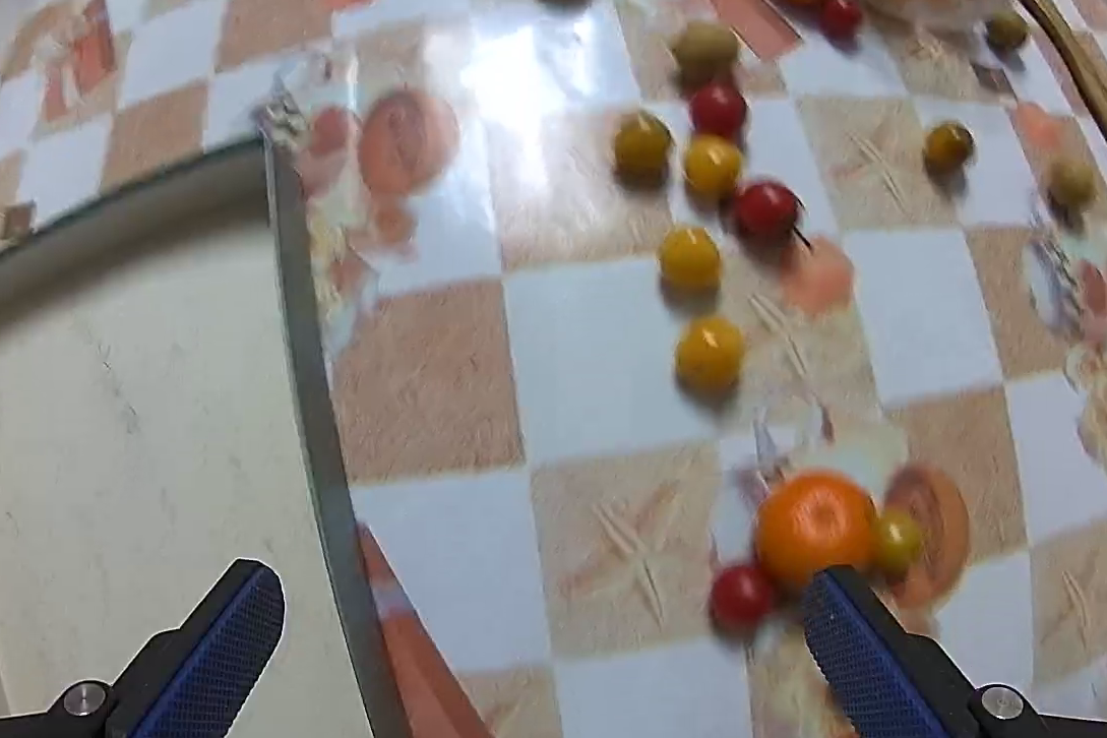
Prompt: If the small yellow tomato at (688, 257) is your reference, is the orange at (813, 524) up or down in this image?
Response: Down

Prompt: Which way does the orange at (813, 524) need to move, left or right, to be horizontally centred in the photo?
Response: Left

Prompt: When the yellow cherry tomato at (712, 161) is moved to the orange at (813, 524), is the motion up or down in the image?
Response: Down

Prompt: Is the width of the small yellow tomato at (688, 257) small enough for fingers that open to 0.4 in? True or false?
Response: False

